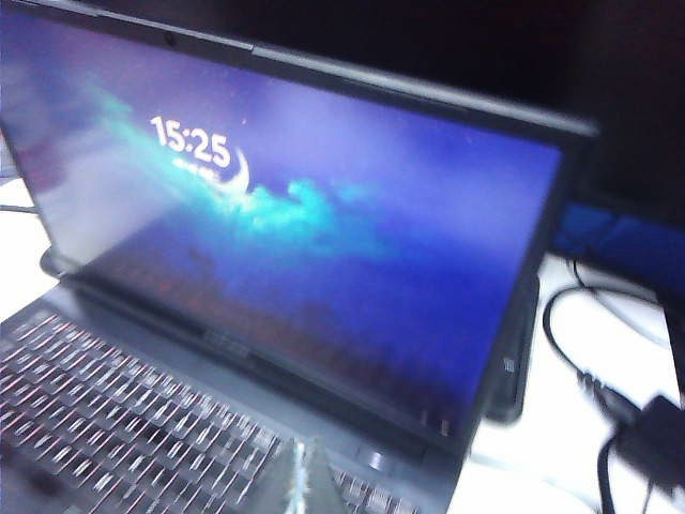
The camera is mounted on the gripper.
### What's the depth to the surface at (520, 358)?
14.8 inches

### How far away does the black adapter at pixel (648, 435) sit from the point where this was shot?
12.7 inches

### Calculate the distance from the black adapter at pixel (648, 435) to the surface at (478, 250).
8.8 inches

